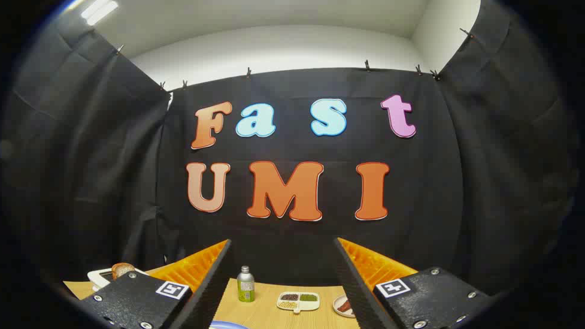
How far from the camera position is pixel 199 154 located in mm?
1082

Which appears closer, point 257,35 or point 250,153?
point 250,153

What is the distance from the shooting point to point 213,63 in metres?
1.81

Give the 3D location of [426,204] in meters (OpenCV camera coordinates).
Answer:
(0.659, 0.224, 0.784)

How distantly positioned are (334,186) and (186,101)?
1.23 m

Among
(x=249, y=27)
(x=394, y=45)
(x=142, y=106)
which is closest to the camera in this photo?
(x=142, y=106)

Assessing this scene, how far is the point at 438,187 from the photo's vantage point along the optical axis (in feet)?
2.61

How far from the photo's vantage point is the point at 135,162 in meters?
0.95

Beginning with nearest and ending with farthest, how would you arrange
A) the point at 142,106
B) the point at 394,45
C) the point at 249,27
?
the point at 142,106, the point at 394,45, the point at 249,27

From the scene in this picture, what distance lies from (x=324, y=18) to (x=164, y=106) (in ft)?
7.72

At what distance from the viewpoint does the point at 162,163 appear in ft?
3.66

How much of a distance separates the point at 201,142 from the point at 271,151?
46.4cm

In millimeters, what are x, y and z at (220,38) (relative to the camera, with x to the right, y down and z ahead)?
(-949, -1926, 1972)

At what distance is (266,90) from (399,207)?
1045mm

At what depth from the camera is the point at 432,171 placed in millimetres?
824

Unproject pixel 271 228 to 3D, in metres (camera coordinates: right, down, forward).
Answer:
(-0.096, 0.343, 0.878)

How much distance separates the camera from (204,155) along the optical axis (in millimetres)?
1069

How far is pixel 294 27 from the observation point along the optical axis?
2.00m

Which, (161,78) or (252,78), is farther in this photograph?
(161,78)

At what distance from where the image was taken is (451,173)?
79.9 cm

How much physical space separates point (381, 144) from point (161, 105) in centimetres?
151.3

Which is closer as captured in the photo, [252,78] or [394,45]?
[252,78]

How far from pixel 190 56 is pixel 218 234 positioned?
2427 millimetres
